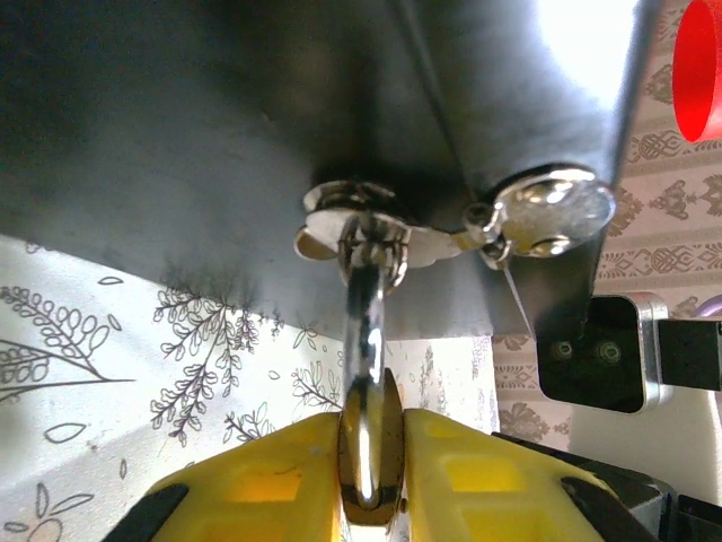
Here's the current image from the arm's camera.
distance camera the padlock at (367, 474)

Approximately 7.2 cm.

